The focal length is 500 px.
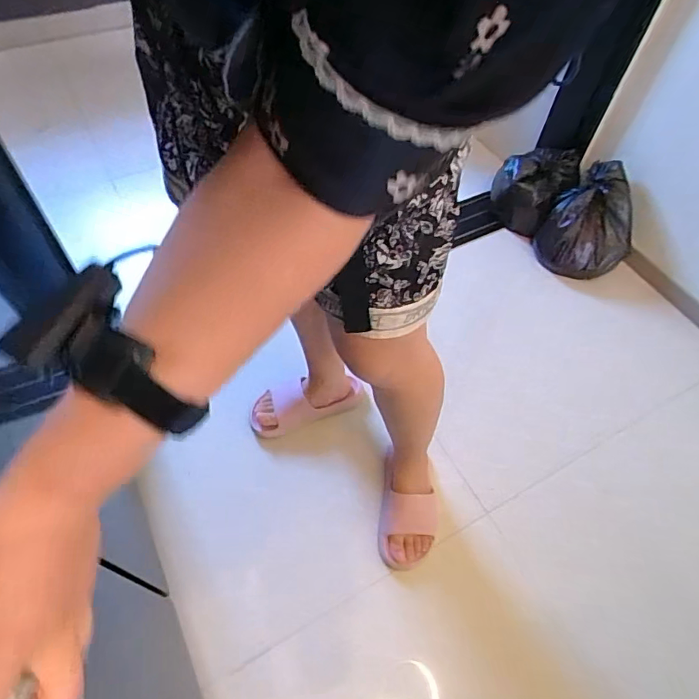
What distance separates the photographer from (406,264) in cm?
51.1

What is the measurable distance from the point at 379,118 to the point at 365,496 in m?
0.909

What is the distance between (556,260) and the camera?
4.600 ft

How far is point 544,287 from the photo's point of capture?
56.53 inches

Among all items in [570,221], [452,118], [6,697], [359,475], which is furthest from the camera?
[570,221]

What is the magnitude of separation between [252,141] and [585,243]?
1326mm

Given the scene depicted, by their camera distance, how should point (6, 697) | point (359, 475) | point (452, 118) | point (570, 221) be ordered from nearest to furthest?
point (452, 118) < point (6, 697) < point (359, 475) < point (570, 221)

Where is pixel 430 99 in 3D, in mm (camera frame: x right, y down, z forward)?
(34, -103, 206)

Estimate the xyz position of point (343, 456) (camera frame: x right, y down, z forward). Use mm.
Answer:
(-12, 226, 1046)

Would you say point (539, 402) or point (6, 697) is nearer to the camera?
point (6, 697)

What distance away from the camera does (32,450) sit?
0.243 metres

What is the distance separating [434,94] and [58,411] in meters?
0.228

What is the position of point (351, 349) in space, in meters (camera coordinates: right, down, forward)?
(0.003, 0.001, 0.663)

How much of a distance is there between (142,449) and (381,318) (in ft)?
1.156

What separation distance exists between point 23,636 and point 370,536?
0.813 m

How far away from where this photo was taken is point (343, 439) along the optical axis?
1.057 m

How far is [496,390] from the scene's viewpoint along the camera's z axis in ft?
4.813

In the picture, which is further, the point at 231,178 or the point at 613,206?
the point at 613,206

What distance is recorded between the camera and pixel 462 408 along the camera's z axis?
1.549 metres

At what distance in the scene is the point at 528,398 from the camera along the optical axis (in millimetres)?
1394

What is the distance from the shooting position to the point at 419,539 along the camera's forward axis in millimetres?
905

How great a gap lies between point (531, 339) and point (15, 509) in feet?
4.529

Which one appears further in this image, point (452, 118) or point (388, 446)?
point (388, 446)
